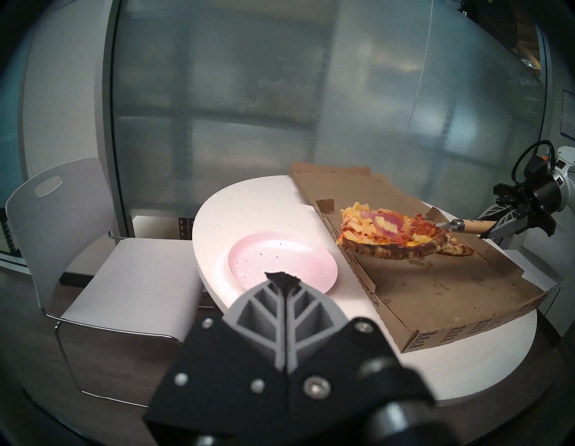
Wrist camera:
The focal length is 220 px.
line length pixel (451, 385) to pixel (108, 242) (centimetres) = 135.9
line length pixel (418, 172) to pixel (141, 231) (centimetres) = 154.6
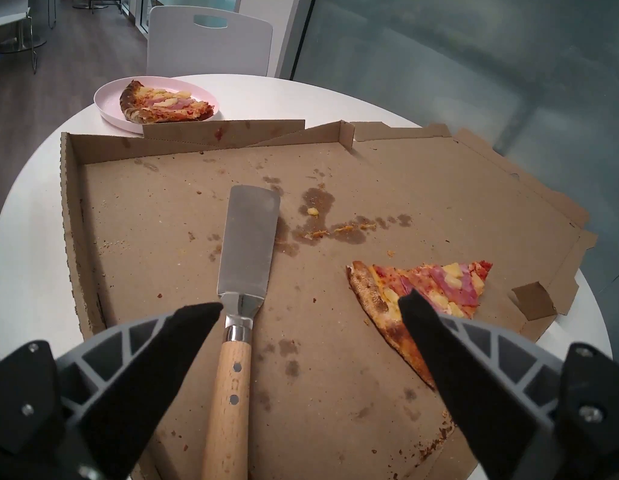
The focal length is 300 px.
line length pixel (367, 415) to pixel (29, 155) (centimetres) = 188.9
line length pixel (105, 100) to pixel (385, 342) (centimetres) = 51.2
